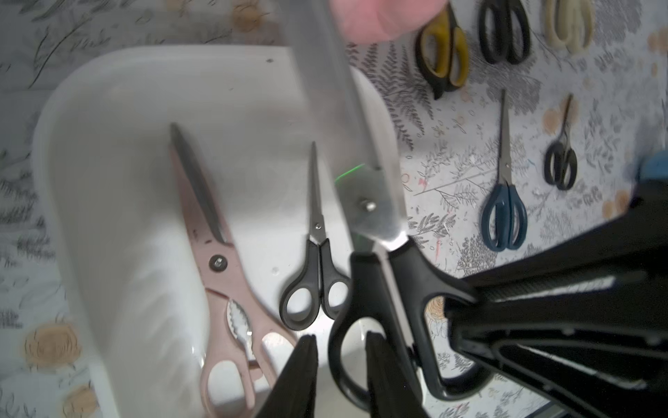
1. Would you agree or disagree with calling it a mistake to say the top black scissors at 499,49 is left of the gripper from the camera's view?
agree
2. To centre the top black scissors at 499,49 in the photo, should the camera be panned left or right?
right
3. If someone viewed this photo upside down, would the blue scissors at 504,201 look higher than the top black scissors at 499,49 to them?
yes
